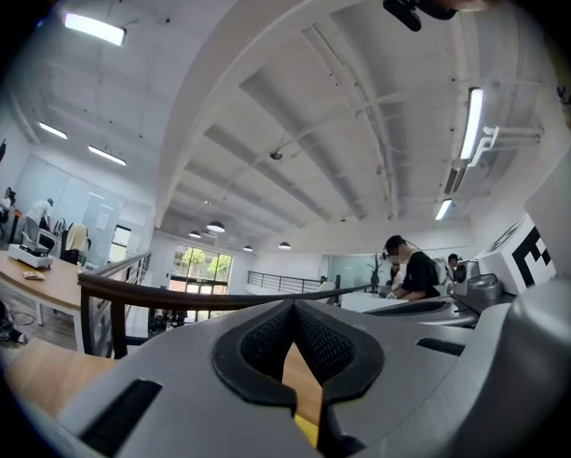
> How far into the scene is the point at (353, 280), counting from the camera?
The distance from the camera to the point at (353, 280) is 5.75 m.
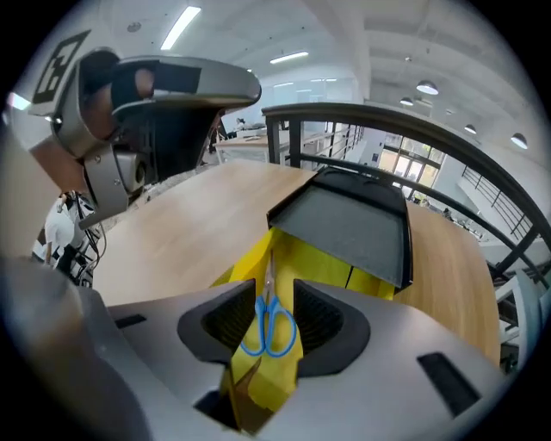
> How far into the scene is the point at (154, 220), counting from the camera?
The distance from the camera to the point at (154, 220) is 0.31 m.
